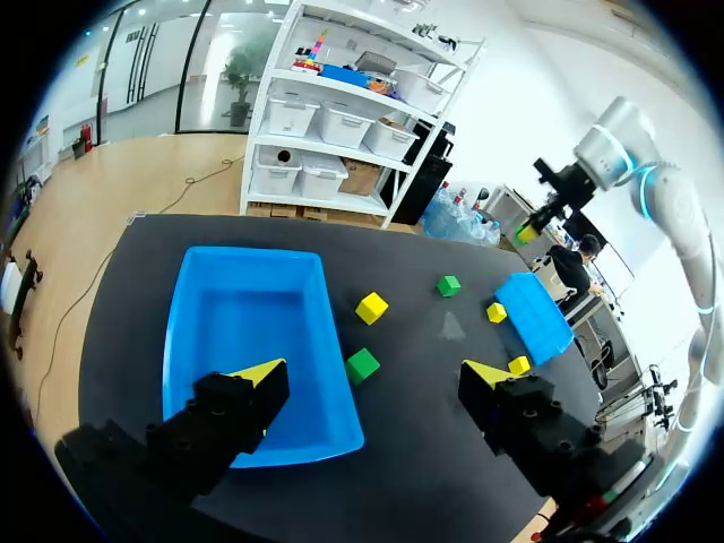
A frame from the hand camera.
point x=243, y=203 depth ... 134.5 cm
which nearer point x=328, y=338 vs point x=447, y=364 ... point x=328, y=338
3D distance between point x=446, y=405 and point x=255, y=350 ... 26.7 cm
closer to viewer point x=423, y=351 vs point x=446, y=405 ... point x=446, y=405
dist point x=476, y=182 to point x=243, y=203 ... 237.7 cm
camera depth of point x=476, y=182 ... 240.8 cm
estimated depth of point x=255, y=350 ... 24.7 cm
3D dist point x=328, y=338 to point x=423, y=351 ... 17.9 cm
